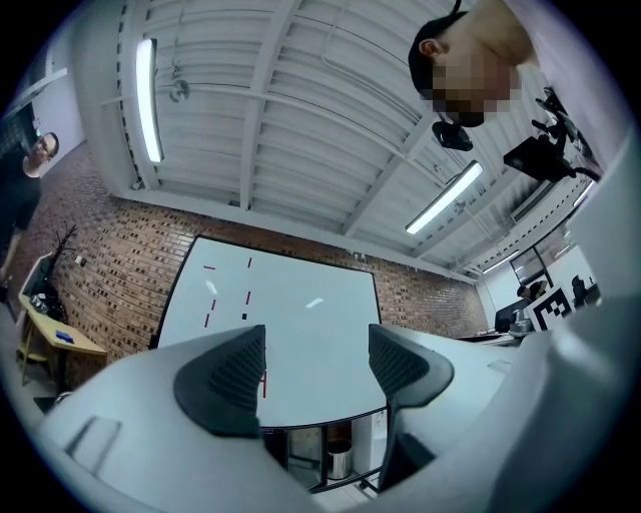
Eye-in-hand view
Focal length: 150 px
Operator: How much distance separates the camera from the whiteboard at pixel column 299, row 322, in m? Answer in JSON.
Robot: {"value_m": 0.72}
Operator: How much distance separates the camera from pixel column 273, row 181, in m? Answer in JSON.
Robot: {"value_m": 1.74}
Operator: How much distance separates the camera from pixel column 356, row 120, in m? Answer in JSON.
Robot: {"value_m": 1.17}
